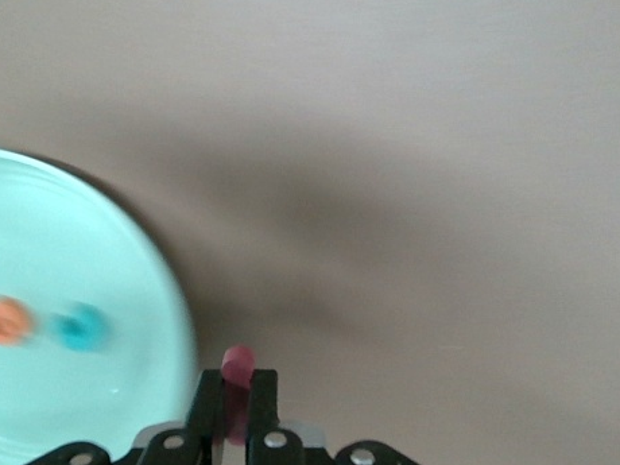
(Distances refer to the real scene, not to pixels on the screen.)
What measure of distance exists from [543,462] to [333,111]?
215mm

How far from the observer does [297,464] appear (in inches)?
4.36

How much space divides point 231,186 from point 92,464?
16.0 cm

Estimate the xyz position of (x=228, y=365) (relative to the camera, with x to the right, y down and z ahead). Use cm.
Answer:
(-2.4, 3.9, 15.3)

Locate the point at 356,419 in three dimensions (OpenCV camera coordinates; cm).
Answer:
(2.4, 10.0, 28.7)

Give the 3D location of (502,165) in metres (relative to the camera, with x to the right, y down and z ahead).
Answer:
(0.087, -0.031, 0.244)

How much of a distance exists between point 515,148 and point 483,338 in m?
0.095

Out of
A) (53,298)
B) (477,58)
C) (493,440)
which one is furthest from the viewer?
(493,440)

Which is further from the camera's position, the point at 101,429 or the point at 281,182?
the point at 101,429

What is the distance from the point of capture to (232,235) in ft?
0.846

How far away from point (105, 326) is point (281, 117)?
0.141 metres

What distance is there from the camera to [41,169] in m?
0.230

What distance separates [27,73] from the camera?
23.7cm

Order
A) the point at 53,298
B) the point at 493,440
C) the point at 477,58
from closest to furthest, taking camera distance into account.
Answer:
the point at 477,58
the point at 53,298
the point at 493,440

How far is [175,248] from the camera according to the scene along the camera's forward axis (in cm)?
26.1

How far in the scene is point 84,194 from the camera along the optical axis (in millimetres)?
241

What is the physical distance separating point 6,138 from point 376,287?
0.200 metres

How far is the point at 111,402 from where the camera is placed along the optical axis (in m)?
0.279

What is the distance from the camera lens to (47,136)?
0.246 meters

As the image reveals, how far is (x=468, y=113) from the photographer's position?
237 millimetres

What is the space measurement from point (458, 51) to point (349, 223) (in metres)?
0.091

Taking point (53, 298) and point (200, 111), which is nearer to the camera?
point (200, 111)
